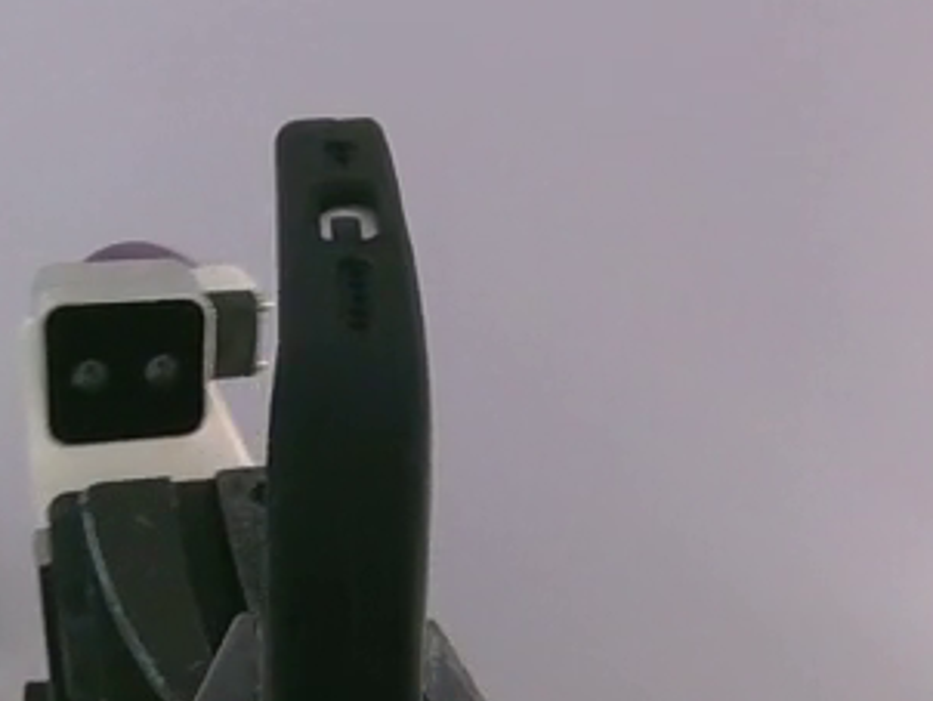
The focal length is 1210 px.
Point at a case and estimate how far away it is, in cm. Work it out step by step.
Location: (350, 430)
Edge pixels: (273, 673), (418, 673)
Size in pixels = 418 - 273 = 145 px
Real size: about 1.2 cm
Depth = focal length * real size / size in pixels = 1210 * 1.2 / 145 = 10.0 cm
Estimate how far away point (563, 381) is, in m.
0.81
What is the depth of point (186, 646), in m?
0.27
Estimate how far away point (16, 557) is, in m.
0.84
